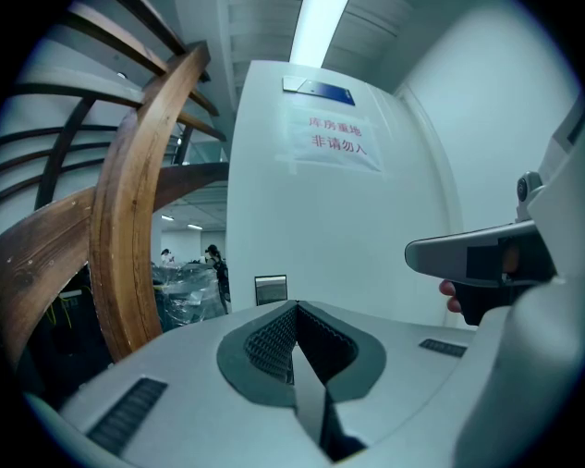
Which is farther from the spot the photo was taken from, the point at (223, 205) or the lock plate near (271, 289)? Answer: point at (223, 205)
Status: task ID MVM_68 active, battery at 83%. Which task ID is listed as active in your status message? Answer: MVM_68
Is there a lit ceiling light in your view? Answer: Yes, a bright ceiling light is on at the top of the view.
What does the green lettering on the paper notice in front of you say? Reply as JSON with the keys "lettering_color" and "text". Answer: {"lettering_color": "red, not green", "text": "库房重地 非请勿入"}
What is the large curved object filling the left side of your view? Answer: It is a wooden structure made of curved beams and slats.
